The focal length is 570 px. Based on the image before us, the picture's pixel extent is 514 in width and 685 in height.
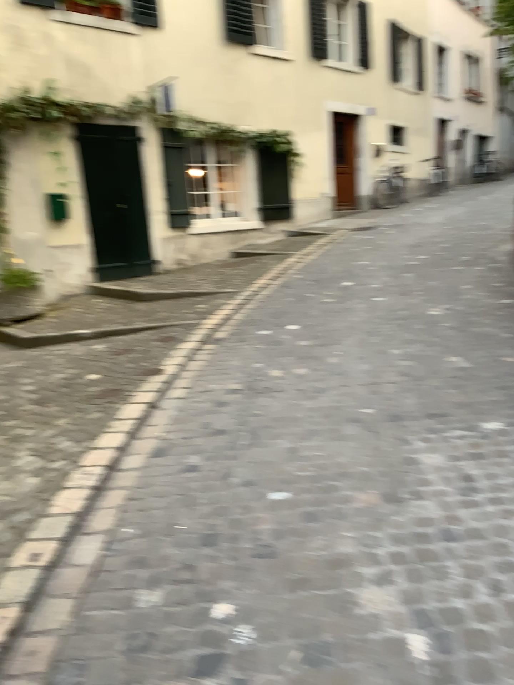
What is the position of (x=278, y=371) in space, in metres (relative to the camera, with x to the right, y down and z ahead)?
(0.15, 0.23, 4.21)

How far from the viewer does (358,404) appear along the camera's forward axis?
347 cm

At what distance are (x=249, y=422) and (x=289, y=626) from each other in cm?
166

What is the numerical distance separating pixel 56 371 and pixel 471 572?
3697 millimetres

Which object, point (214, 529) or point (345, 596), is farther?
point (214, 529)

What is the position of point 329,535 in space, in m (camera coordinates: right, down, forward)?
(0.28, 0.76, 2.23)

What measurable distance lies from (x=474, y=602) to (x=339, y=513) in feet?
2.18

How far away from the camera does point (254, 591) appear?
197 cm

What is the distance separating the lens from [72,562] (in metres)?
2.24

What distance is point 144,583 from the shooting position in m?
2.07

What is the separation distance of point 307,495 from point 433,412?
1.08 meters

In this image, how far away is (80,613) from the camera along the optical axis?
1957 mm

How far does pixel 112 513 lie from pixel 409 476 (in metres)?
1.34

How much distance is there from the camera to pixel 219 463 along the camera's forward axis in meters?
2.94

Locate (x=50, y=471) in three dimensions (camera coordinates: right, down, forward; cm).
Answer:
(-108, 68, 300)

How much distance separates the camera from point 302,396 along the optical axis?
3.71 metres

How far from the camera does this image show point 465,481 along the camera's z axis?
2498 millimetres

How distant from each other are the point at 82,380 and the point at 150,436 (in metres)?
1.35

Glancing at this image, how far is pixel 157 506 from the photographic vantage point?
2.59m
